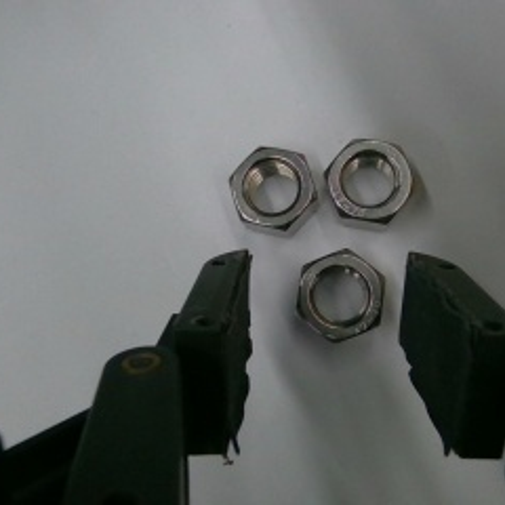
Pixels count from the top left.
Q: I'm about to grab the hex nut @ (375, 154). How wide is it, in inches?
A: 0.8 in
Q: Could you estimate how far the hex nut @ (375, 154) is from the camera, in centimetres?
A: 12.1 cm
